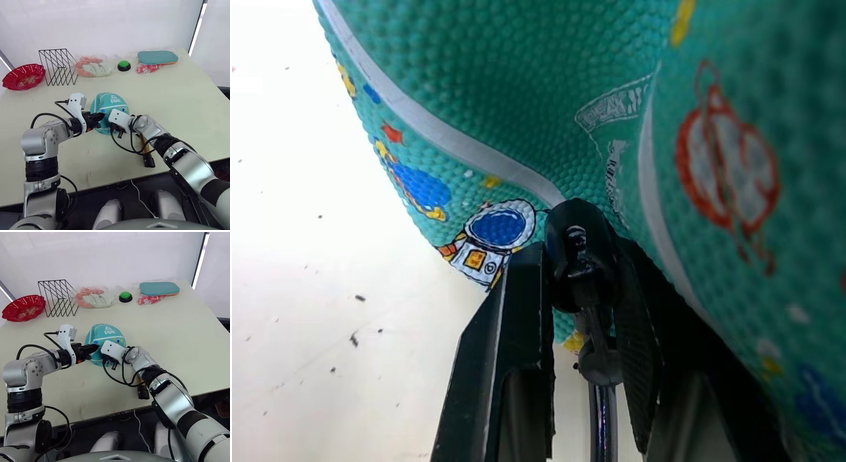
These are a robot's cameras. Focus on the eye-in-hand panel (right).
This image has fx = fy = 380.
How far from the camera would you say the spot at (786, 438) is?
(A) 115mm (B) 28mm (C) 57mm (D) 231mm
C
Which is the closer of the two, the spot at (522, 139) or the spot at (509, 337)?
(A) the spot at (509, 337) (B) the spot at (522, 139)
A
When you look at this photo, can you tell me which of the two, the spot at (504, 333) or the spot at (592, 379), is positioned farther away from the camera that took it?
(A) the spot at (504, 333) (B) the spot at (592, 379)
B
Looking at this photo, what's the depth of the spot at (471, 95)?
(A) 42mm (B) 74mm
B
